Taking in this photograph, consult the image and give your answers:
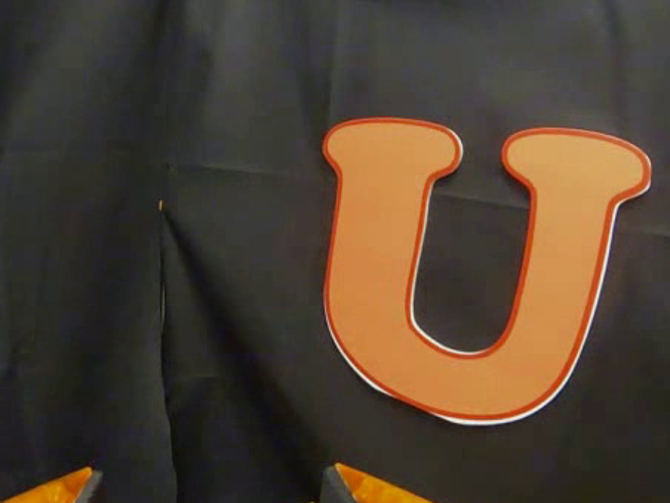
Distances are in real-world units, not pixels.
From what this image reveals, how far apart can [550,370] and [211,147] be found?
48.9cm

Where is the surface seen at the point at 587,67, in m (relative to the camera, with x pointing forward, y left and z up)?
(0.321, -0.214, 0.168)

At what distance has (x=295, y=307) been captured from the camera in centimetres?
53.1

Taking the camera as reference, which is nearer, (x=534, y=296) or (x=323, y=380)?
(x=534, y=296)

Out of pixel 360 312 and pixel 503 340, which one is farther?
pixel 360 312

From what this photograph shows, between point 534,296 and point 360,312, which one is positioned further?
point 360,312

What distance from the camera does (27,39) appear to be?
1.624 feet

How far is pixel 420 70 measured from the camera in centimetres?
42.3

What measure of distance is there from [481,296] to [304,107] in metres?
0.297

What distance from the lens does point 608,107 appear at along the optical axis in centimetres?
31.4

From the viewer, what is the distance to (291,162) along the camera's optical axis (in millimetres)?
528

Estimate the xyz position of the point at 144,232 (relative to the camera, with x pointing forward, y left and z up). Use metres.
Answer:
(0.632, 0.267, 0.034)

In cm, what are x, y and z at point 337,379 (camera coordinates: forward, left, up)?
(49.7, -0.6, -15.5)

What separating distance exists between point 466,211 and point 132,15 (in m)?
0.536

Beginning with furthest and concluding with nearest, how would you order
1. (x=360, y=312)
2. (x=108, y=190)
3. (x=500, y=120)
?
(x=108, y=190) → (x=360, y=312) → (x=500, y=120)

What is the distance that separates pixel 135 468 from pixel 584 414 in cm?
70.6

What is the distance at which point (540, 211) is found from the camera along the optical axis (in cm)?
35.9

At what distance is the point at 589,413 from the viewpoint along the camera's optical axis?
32.9 centimetres

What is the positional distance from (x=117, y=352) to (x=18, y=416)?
0.230 metres

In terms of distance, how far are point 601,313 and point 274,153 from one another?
392 millimetres

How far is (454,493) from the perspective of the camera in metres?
0.407

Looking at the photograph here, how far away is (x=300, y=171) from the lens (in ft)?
1.710

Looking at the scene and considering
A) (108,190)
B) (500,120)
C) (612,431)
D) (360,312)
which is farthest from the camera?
(108,190)
